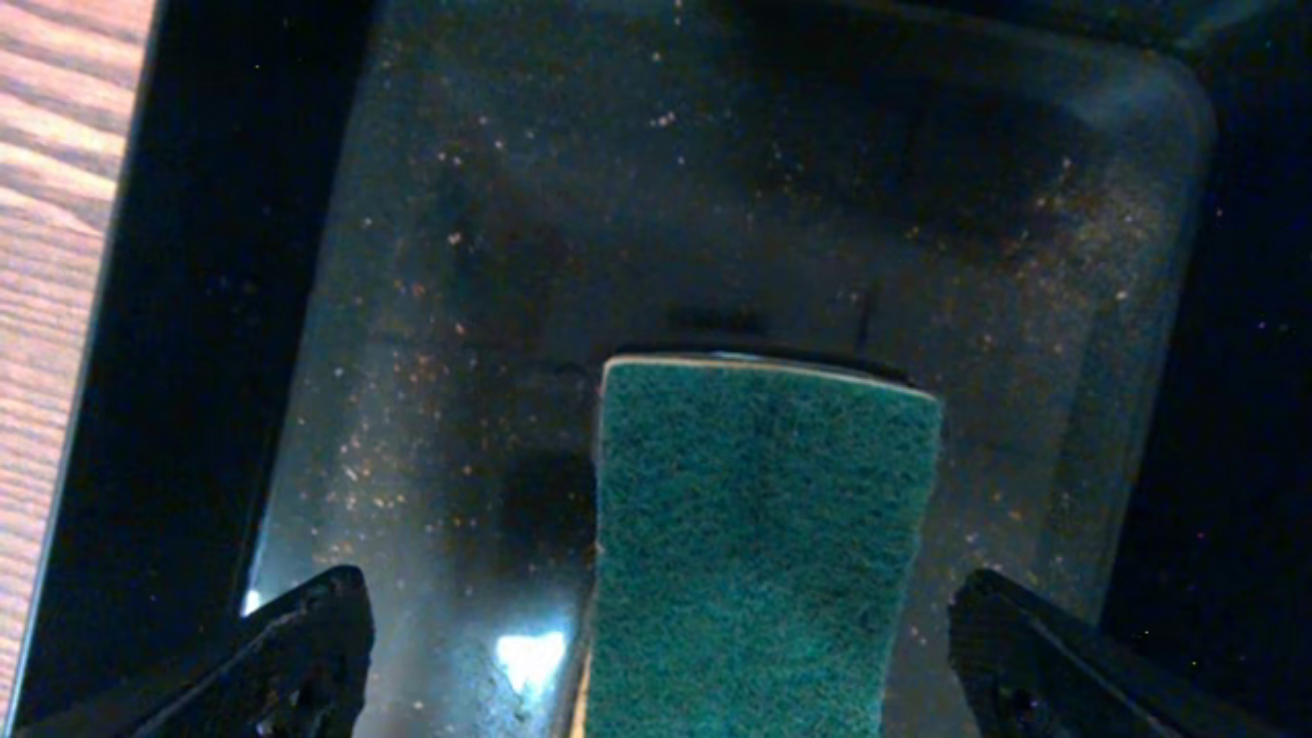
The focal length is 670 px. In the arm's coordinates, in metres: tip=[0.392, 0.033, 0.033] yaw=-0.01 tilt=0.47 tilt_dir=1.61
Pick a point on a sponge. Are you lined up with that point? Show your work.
Sponge: at (757, 536)
Where the gripper would land: (657, 580)
Gap right in the image: about 0.016 m
Gap up in the image: about 0.008 m
Image right, in the arm's axes = (cos(yaw), sin(yaw)) = (cos(-0.01), sin(-0.01)) = (1.000, -0.010)
Image up, in the arm's axes = (-sin(yaw), cos(yaw)) = (0.010, 1.000)
Move = gap right * image right + gap up * image up = 0.016 * (1.000, -0.010) + 0.008 * (0.010, 1.000) = (0.016, 0.008) m
Goal = tip + move = (0.392, 0.033) + (0.016, 0.008) = (0.408, 0.041) m
Length of the move = sqrt(0.016^2 + 0.008^2) = 0.018 m
Lined up (within 0.02 m)? 0.018 < 0.02, so yes
